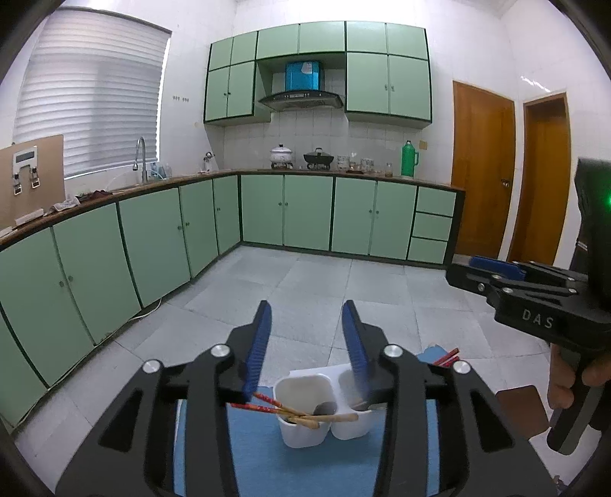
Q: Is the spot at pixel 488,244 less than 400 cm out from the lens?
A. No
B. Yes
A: B.
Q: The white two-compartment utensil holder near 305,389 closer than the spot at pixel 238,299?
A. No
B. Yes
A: B.
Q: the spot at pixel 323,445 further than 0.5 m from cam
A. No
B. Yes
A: A.
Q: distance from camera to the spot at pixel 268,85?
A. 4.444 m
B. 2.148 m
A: B.
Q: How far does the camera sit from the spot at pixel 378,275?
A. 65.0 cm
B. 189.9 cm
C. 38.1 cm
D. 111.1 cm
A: B.
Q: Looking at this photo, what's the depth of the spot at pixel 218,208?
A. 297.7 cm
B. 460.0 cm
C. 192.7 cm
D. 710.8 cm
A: C.
